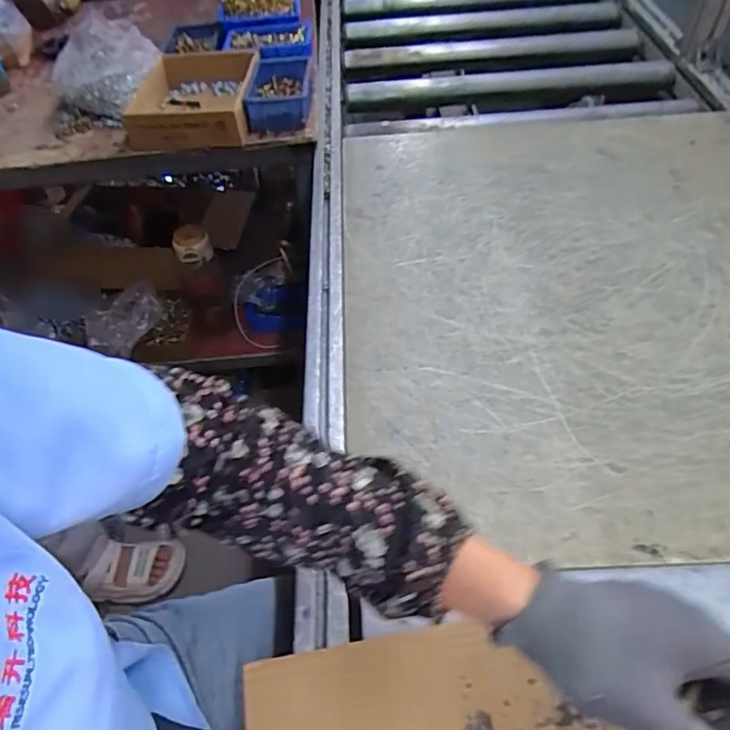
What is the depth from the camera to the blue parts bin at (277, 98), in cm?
88.3
